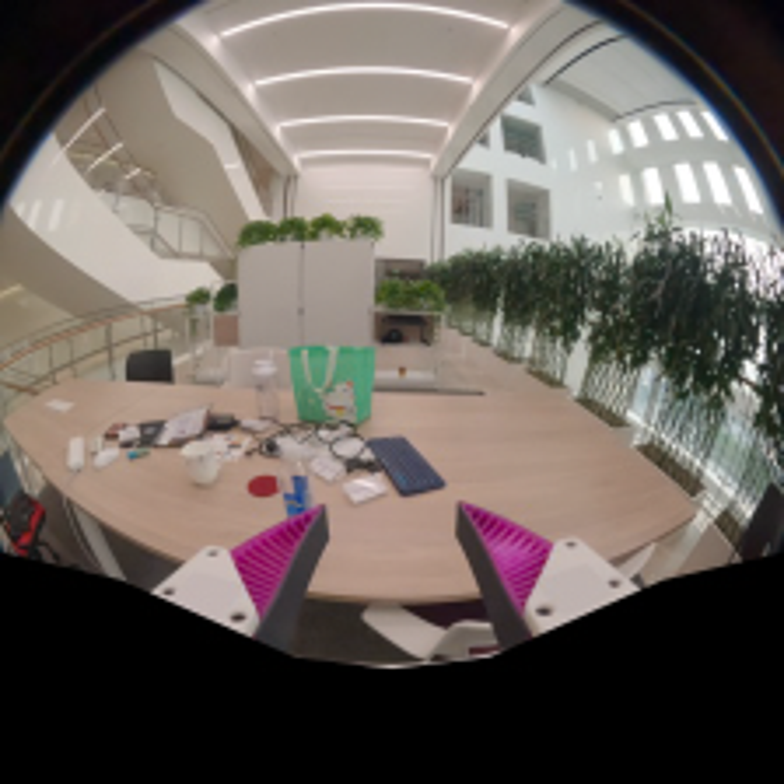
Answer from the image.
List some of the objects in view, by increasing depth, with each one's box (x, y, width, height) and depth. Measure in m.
1. white mug: [178, 441, 42, 45], 0.617 m
2. red round coaster: [248, 476, 28, 21], 0.669 m
3. blue keyboard: [368, 438, 76, 59], 0.852 m
4. clear plastic bottle: [252, 360, 28, 60], 0.970 m
5. green tote bag: [290, 346, 84, 78], 0.980 m
6. black chair: [126, 350, 49, 35], 1.647 m
7. green potted plant: [238, 220, 42, 28], 2.915 m
8. green potted plant: [276, 217, 32, 25], 2.984 m
9. green potted plant: [308, 214, 35, 28], 3.033 m
10. green potted plant: [346, 214, 39, 28], 3.074 m
11. white cabinet: [238, 238, 136, 108], 3.131 m
12. green potted plant: [186, 287, 24, 28], 3.251 m
13. green potted plant: [374, 276, 70, 36], 3.296 m
14. green potted plant: [214, 284, 24, 31], 3.316 m

